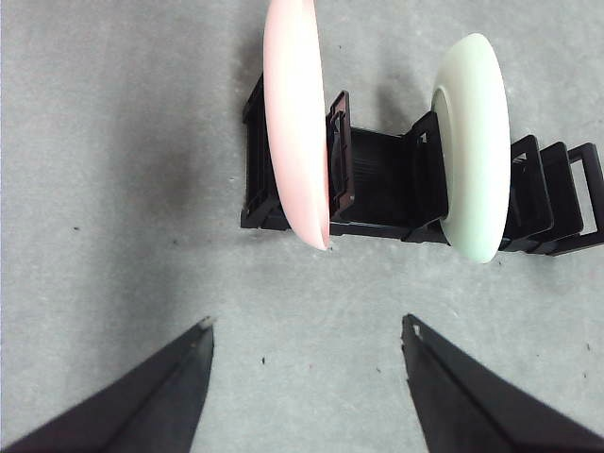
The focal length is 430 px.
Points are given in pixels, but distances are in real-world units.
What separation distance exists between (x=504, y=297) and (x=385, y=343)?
163 millimetres

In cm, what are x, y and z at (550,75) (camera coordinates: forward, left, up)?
(63.9, -35.8, 22.4)

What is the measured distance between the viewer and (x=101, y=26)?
38.4 cm

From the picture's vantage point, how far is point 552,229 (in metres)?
0.465

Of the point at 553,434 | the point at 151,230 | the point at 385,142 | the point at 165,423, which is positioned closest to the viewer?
the point at 553,434

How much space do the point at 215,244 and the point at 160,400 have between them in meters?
0.285

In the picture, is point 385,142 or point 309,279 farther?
point 385,142

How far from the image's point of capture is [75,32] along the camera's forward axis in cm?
37.4

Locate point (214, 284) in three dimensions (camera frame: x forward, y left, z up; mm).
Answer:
(357, 79, -48)

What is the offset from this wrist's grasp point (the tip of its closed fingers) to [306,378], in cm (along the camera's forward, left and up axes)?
(24.0, 0.3, -9.9)

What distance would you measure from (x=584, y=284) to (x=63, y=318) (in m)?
0.563

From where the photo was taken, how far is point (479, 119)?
30.8cm

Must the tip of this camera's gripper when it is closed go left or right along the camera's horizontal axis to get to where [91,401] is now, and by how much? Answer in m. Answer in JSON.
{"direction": "left", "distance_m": 0.042}

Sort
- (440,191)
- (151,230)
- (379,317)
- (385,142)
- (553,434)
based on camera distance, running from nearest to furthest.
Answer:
(553,434) → (151,230) → (440,191) → (379,317) → (385,142)

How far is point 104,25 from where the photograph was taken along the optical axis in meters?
0.386

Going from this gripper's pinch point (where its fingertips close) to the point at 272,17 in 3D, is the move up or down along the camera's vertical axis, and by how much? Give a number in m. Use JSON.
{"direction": "up", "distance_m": 0.152}

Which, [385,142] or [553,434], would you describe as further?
[385,142]

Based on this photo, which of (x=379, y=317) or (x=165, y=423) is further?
(x=379, y=317)

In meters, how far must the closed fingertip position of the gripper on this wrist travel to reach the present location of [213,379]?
0.242

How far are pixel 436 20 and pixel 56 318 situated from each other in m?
0.556

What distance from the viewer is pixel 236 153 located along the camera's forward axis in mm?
400

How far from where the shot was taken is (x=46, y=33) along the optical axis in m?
0.363

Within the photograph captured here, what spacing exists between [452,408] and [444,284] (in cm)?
37.8

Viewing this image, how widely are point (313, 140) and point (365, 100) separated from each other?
26.2cm

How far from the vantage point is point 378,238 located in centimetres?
43.4

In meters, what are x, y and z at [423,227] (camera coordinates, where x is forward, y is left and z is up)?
(0.414, -0.110, -0.001)

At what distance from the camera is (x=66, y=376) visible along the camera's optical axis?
29.8 centimetres
